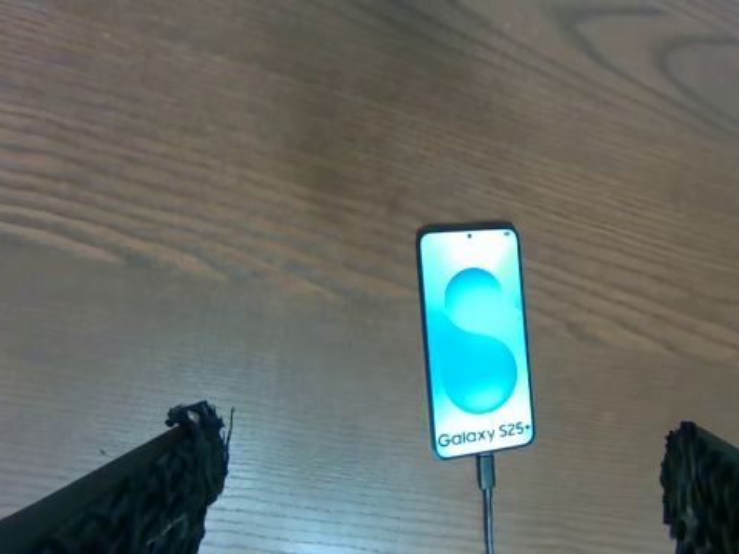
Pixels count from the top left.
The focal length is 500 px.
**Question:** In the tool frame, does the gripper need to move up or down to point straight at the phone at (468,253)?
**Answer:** down

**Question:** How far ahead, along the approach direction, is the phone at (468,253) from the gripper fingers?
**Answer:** 25.6 centimeters

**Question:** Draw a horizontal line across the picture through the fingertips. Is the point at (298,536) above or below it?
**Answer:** below

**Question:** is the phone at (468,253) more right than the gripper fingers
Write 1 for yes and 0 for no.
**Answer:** 1

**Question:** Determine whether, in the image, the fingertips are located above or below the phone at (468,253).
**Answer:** below

